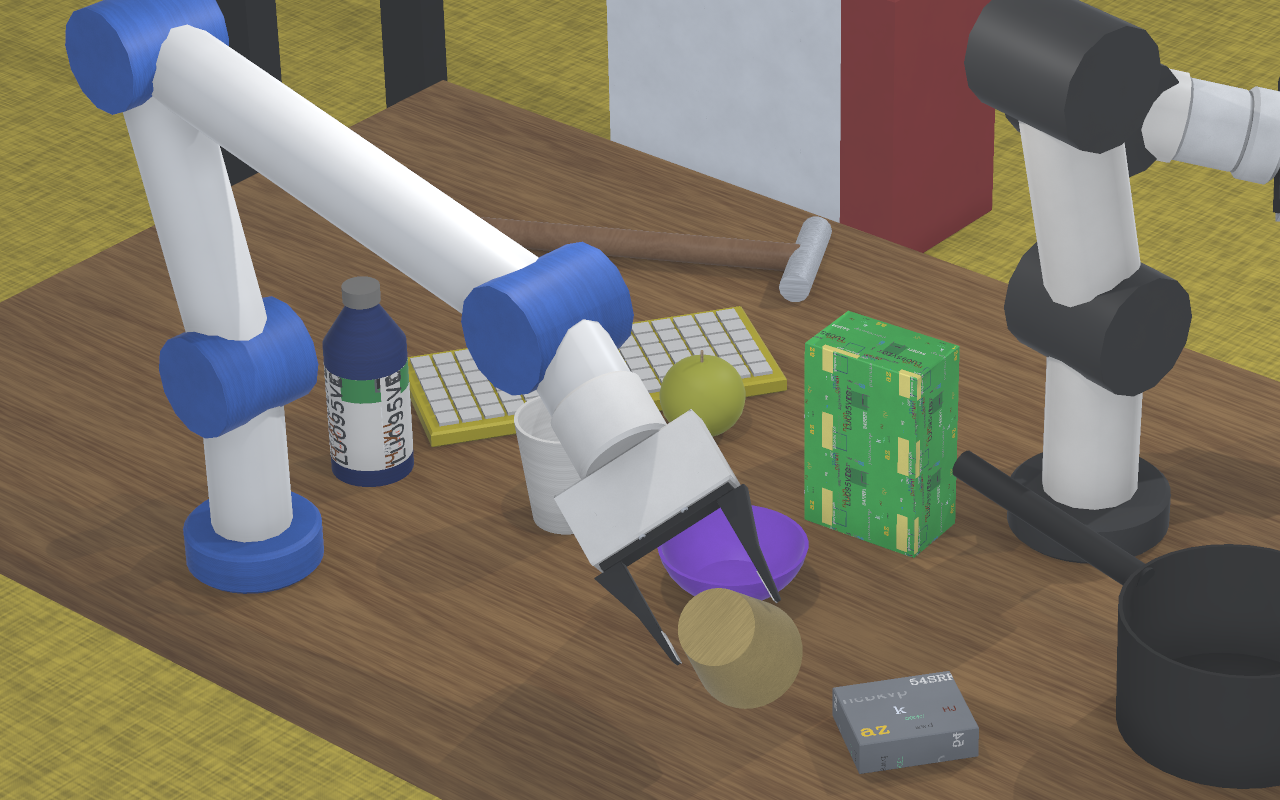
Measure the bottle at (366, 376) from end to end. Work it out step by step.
Actual size ≈ 17.2 cm
Opposite edges: (360, 276), (373, 486)
Apparent size = √((373 − 360)² + (486 − 276)²) = 210 px
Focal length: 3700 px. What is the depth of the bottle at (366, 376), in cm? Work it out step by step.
Depth = focal length × actual size ÷ apparent size = 3700 × 17.2 ÷ 210 = 303.0 cm
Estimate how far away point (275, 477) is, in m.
2.799
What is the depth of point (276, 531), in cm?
282.0
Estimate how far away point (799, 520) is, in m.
2.890
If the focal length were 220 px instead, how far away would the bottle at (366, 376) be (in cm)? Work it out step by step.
Depth = focal length × actual size ÷ apparent size = 220 × 17.2 ÷ 210 = 18.0 cm
